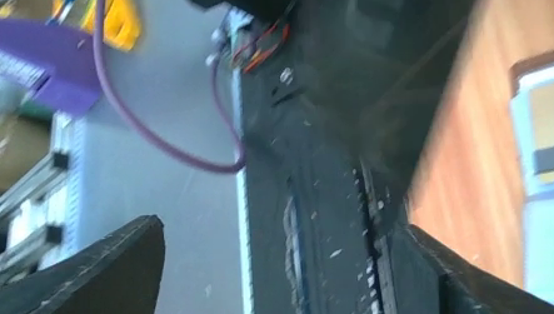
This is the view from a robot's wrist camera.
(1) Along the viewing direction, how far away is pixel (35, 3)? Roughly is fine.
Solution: 128 inches
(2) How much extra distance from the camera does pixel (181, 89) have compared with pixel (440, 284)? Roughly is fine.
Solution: 20 inches
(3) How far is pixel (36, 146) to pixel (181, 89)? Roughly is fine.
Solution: 116 inches
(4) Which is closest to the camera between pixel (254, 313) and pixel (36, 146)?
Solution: Pixel (254, 313)
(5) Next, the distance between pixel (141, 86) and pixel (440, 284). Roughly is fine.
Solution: 24 inches
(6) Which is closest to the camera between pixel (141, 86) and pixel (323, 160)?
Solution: Pixel (323, 160)
